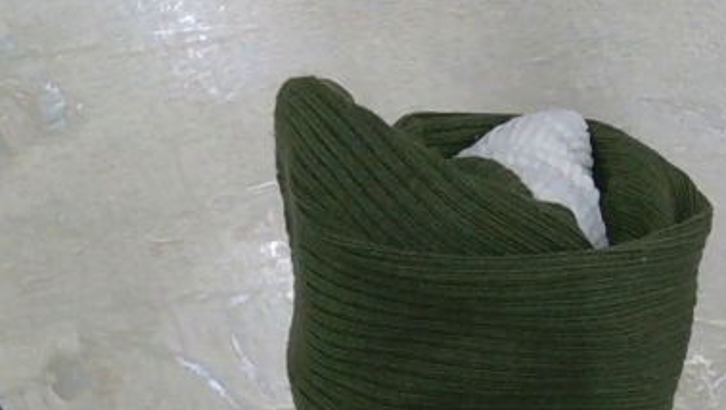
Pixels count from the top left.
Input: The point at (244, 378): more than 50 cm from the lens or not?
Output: No.
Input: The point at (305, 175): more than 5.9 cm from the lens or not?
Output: Yes.
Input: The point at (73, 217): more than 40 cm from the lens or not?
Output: No.
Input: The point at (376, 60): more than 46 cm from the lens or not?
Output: No.
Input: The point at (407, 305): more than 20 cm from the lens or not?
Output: No.
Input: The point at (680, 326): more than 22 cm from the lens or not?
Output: No.
